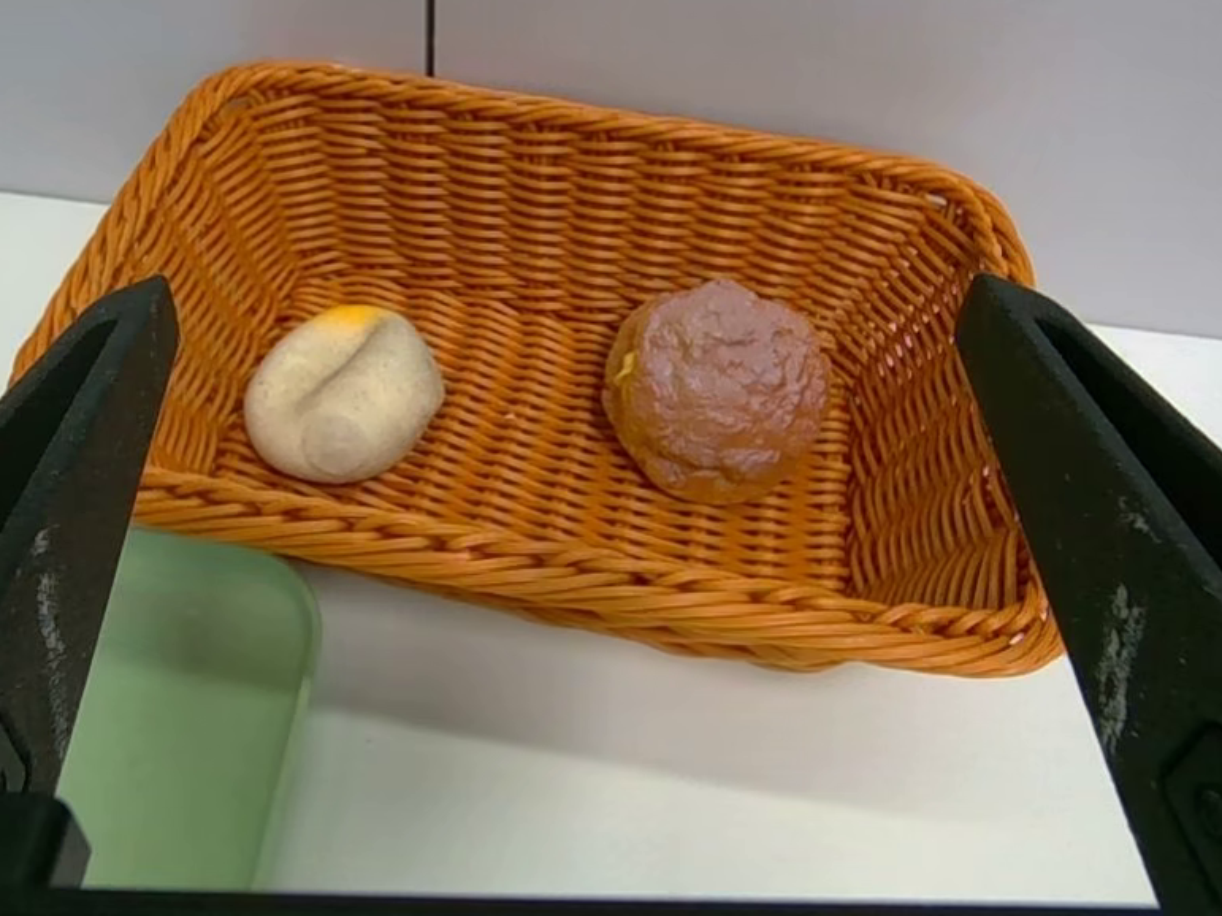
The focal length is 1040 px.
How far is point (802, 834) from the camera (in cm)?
31.0
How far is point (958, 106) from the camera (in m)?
0.37
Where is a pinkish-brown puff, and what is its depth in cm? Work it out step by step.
Pixel: (718, 384)
Edges: (607, 357), (818, 427)
Size in the image = √((818 − 607)² + (427 − 357)²) = 222 px
Real size ≈ 7.3 cm
Distance = focal length × real size / size in the image = 1040 × 7.3 / 222 = 34.2 cm
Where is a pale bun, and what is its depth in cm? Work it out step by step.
Pixel: (343, 393)
Edges: (263, 459), (421, 336)
Size in the image = √((421 − 263)² + (459 − 336)²) = 200 px
Real size ≈ 6.7 cm
Distance = focal length × real size / size in the image = 1040 × 6.7 / 200 = 34.8 cm
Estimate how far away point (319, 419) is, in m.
0.33
